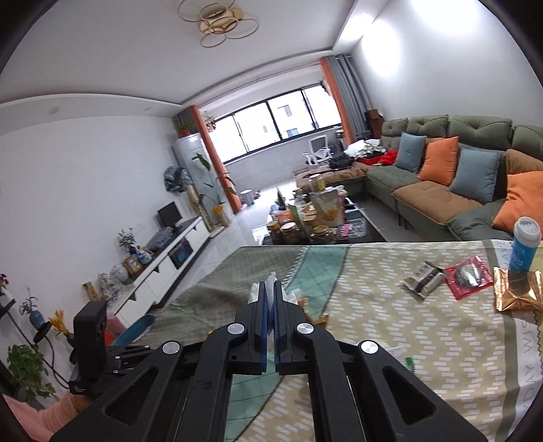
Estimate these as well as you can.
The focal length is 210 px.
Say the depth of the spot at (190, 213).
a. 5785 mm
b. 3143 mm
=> b
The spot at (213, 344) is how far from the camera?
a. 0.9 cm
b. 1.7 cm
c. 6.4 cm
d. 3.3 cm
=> c
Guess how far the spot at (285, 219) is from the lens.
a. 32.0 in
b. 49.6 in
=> b
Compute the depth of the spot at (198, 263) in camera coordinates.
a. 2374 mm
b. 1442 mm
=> a
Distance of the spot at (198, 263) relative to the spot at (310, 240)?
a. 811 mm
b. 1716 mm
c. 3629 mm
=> b
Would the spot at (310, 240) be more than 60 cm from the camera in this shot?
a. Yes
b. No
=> a
